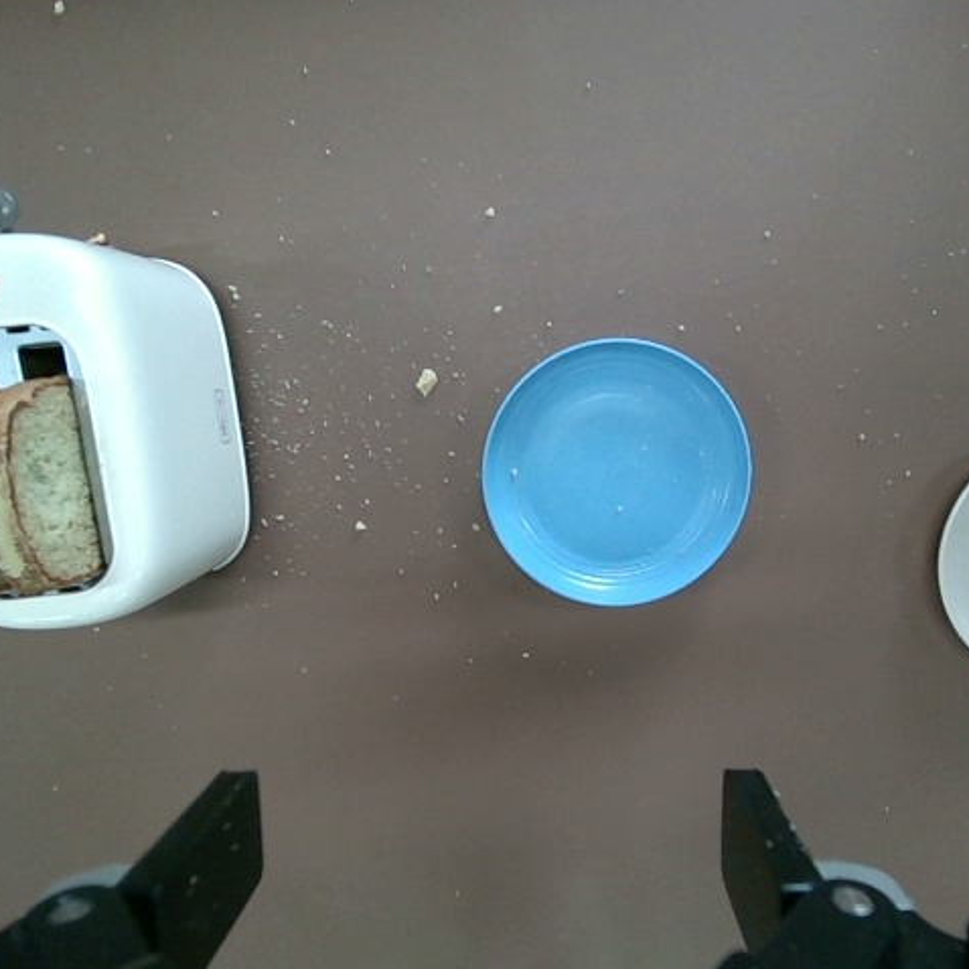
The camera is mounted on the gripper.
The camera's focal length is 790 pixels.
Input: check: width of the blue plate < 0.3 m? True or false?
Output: true
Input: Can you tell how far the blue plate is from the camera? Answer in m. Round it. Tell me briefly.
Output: From the viewpoint of this photo, the blue plate is 0.59 m away.
